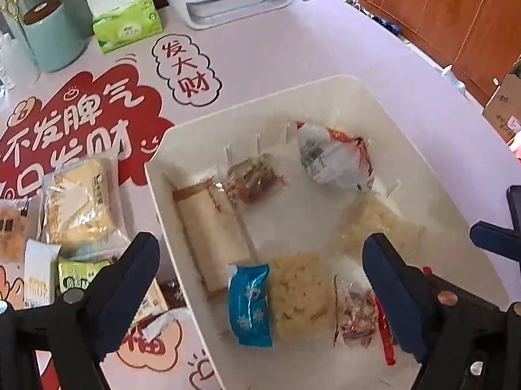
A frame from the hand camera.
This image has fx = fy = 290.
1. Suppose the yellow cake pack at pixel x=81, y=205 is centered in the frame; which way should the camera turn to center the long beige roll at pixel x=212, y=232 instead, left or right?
right
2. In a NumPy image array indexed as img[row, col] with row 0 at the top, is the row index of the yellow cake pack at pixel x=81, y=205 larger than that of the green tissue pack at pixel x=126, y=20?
yes
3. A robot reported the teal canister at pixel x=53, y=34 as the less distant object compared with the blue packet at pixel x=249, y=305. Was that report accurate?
no
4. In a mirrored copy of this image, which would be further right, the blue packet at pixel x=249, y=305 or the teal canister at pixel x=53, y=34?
the teal canister
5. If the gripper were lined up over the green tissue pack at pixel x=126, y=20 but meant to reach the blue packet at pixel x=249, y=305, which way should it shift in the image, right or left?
right
